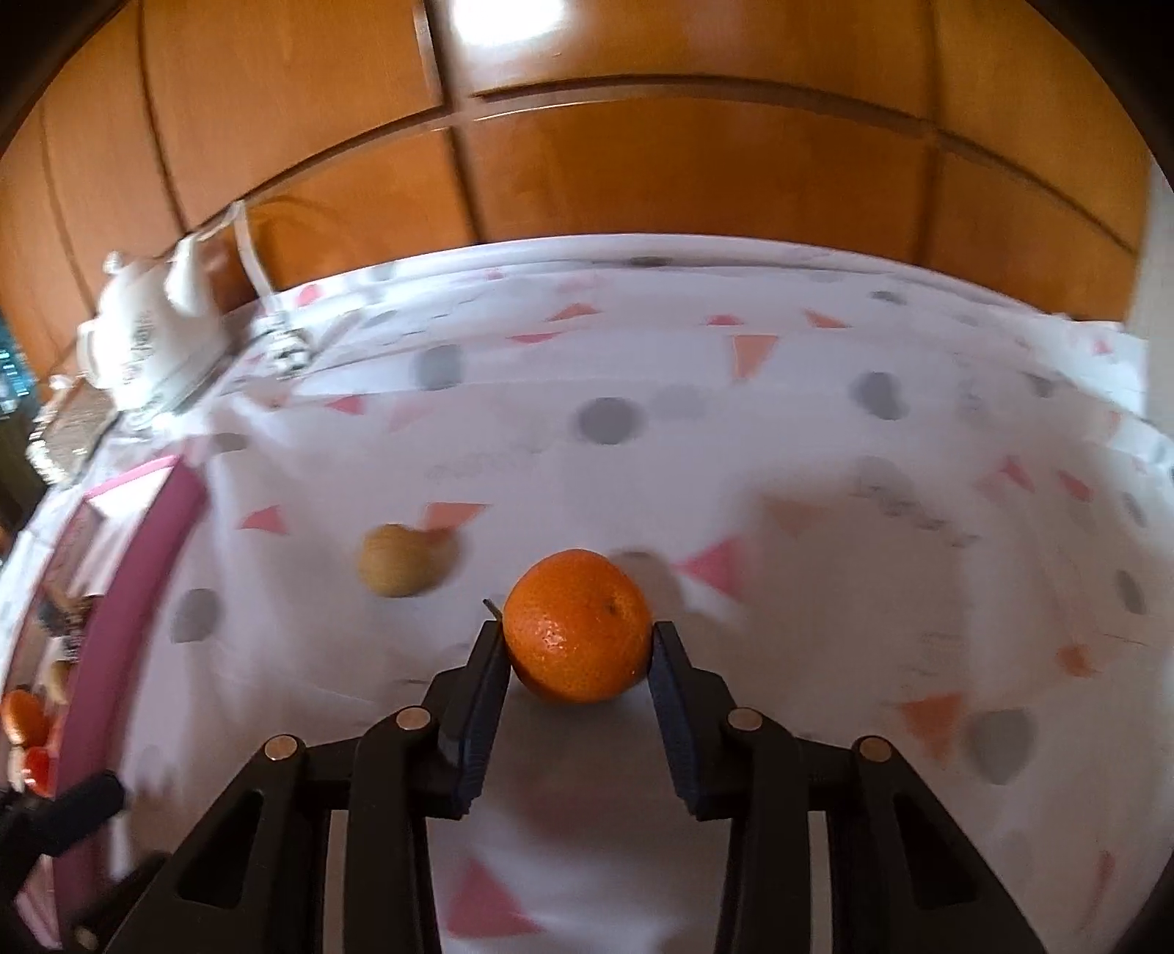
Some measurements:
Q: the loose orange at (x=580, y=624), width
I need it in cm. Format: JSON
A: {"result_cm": 4}
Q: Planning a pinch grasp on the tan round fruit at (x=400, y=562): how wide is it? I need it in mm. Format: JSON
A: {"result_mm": 23}
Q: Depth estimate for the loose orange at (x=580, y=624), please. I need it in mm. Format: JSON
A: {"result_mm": 99}
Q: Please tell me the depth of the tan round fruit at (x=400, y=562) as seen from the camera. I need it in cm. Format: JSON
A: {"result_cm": 14}
